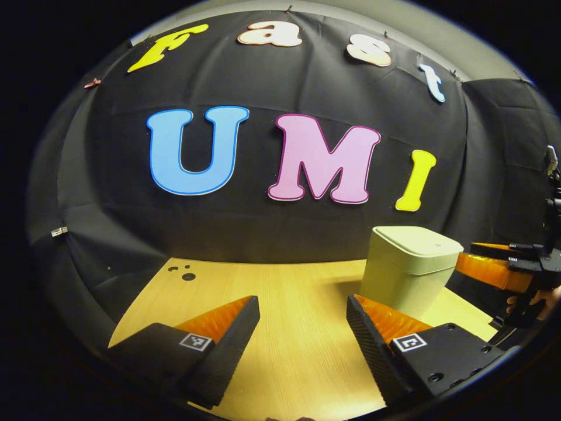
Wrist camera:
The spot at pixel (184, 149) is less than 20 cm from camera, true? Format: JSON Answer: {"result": false}
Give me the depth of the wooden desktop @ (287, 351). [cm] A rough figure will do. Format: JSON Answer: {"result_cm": 31}
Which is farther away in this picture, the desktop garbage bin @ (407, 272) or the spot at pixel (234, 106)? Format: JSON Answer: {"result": "spot at pixel (234, 106)"}
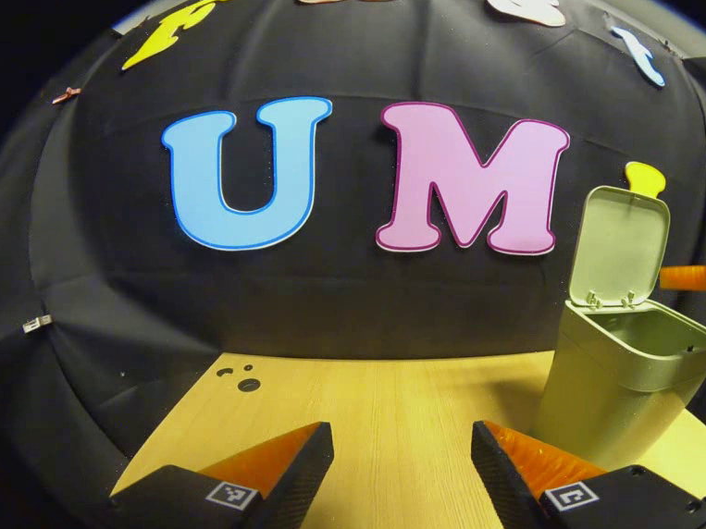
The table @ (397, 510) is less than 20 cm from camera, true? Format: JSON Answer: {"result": false}
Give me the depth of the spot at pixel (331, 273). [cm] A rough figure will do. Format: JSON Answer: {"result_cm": 56}
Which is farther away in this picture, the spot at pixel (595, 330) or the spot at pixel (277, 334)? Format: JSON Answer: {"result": "spot at pixel (277, 334)"}
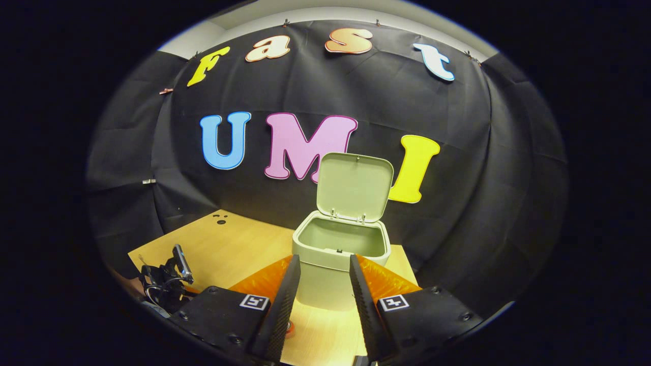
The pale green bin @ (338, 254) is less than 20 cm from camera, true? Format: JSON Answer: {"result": false}
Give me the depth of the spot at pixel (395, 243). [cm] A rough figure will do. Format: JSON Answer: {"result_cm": 71}
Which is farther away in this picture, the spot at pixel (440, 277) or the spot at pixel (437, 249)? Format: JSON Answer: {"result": "spot at pixel (437, 249)"}
